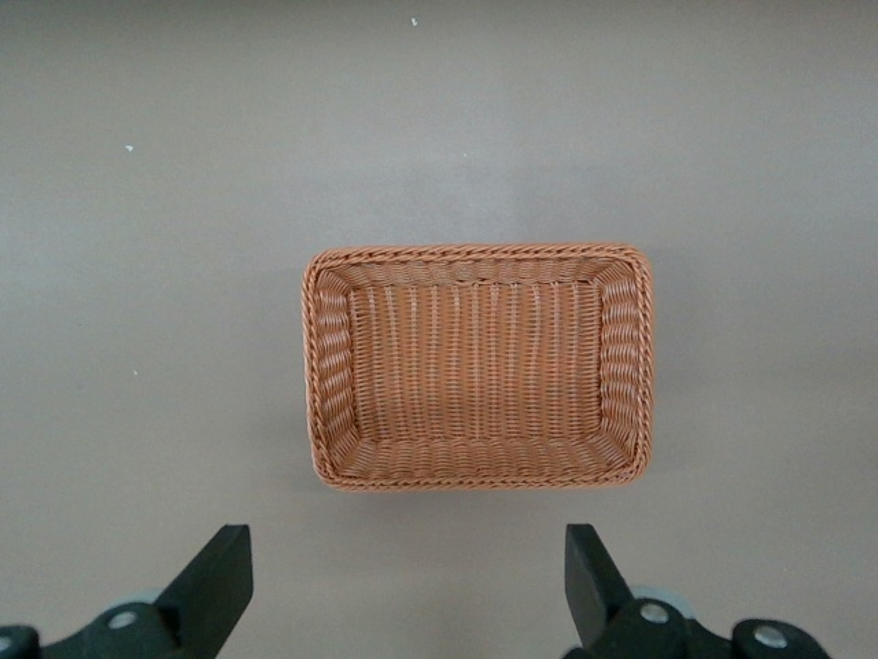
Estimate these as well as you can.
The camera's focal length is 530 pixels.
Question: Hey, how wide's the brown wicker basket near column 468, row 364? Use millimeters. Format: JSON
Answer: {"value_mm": 241}

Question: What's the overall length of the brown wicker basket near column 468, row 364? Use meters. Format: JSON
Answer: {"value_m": 0.339}

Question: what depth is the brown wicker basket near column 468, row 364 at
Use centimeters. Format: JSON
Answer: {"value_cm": 58.5}

